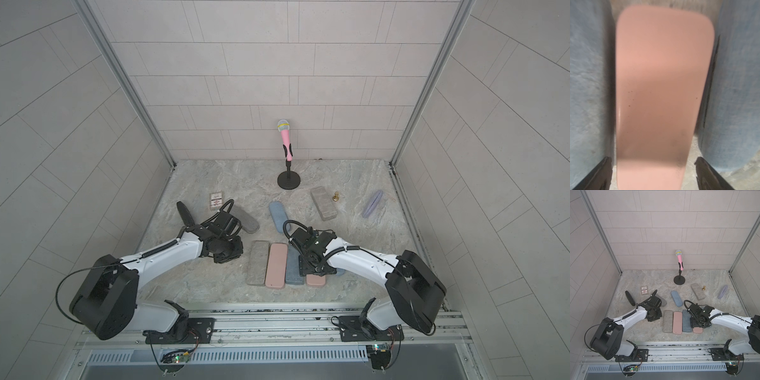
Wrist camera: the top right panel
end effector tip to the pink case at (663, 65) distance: 0.075 m
